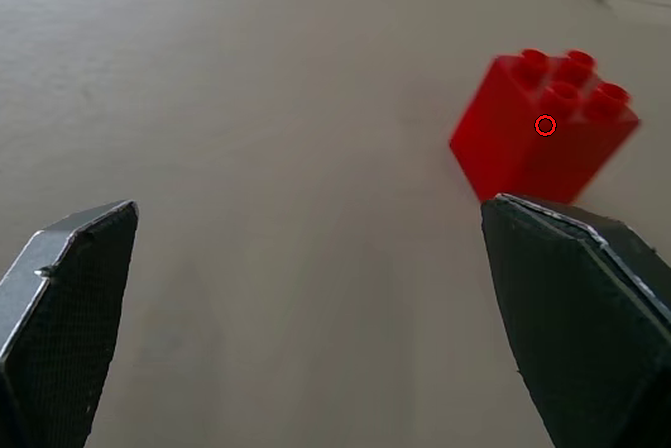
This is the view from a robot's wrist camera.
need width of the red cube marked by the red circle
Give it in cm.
5.4 centimetres
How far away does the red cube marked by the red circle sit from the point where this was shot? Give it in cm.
13.7 centimetres
